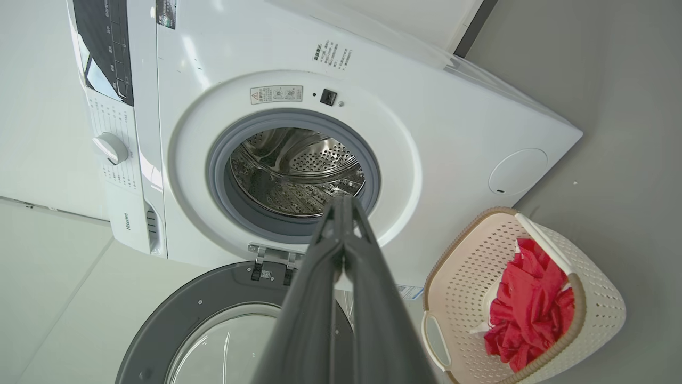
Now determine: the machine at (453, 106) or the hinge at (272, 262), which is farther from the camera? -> The hinge
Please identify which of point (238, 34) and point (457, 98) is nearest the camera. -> Point (238, 34)
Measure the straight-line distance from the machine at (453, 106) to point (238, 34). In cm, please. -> ~32.4 centimeters
